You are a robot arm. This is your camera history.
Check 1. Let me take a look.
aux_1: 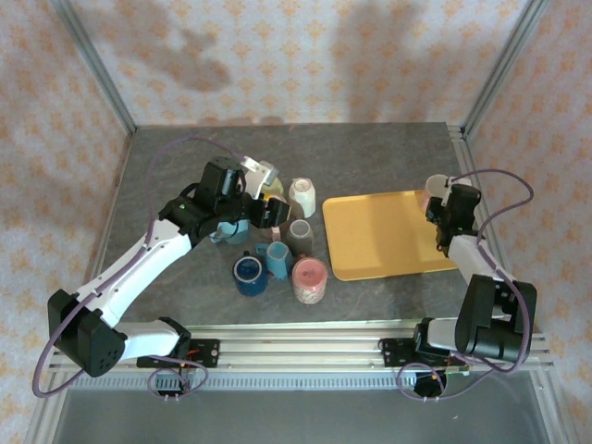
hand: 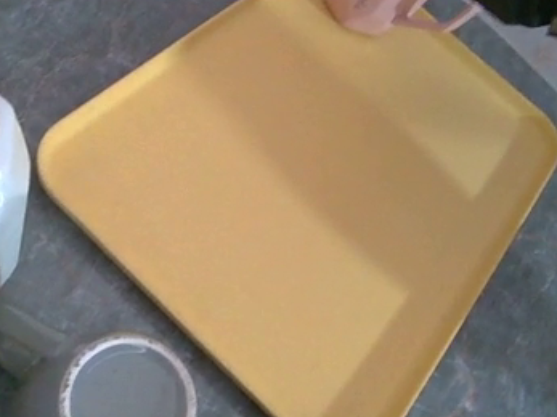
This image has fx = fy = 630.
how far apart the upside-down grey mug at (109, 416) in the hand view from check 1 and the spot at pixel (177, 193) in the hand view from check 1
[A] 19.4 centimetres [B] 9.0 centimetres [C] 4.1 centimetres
A
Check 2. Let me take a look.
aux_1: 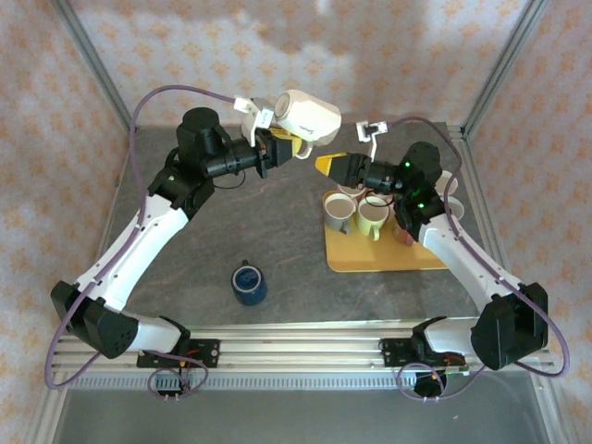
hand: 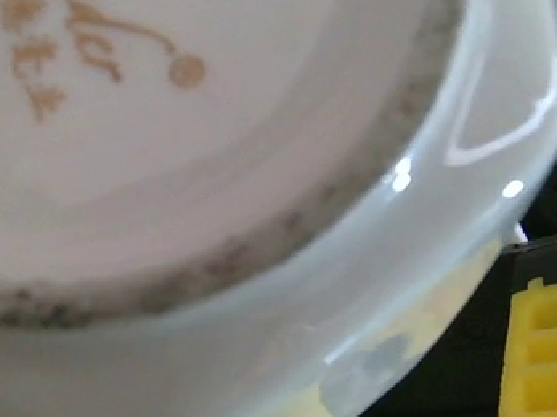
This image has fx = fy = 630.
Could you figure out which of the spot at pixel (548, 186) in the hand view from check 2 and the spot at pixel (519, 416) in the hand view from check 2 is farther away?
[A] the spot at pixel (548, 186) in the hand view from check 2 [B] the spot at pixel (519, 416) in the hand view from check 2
A
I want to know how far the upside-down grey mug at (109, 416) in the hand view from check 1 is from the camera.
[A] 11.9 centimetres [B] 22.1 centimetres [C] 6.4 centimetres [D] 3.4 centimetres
B
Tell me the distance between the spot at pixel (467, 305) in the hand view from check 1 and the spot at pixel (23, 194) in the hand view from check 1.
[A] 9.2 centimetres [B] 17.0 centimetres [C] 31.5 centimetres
C
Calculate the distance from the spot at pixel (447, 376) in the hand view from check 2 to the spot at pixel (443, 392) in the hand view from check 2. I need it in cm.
0.5 centimetres
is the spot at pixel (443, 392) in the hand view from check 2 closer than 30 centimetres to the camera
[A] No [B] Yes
B
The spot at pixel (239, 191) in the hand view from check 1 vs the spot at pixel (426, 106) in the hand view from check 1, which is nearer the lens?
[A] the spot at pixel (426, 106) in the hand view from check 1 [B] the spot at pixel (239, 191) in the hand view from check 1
B
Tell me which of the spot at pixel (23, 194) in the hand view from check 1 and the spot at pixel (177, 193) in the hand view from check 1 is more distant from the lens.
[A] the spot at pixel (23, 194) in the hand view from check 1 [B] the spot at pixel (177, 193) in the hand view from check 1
B
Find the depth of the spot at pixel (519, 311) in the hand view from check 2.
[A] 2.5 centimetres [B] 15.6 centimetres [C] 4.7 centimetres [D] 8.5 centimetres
B
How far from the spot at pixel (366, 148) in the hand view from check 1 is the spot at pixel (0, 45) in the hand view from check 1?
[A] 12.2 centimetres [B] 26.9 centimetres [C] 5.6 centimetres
B
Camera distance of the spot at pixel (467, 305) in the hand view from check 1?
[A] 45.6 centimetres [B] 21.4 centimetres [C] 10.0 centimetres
A
